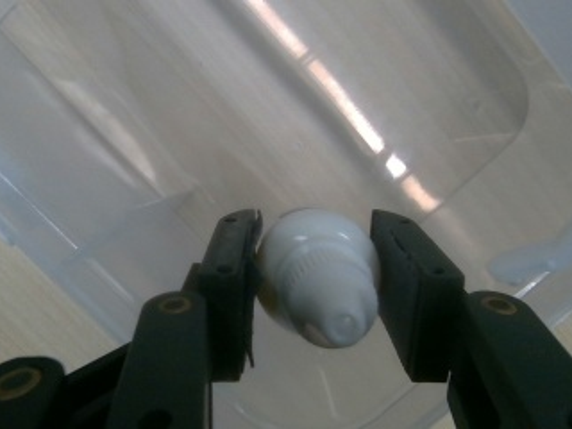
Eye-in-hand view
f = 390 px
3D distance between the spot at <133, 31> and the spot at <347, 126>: 0.113 m
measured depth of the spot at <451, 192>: 0.206 m
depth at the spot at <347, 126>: 0.197 m
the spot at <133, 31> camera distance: 0.183 m
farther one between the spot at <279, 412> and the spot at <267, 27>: The spot at <279, 412>
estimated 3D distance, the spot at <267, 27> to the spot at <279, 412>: 0.208 m
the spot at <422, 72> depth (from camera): 0.194 m
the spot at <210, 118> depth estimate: 0.192 m
